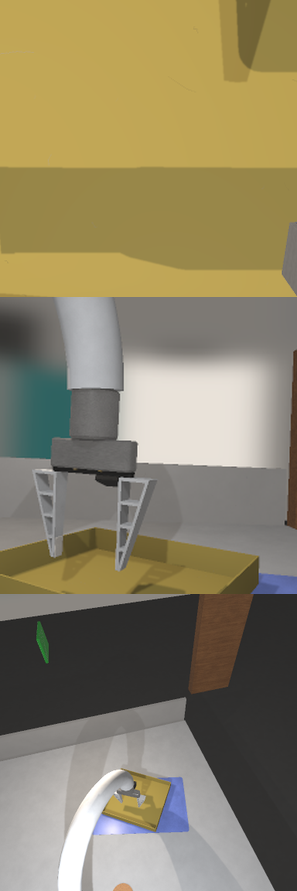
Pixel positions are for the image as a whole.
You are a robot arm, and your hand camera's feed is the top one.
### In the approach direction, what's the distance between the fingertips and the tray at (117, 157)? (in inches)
roughly 1.6 inches

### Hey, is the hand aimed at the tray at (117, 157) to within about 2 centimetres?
yes

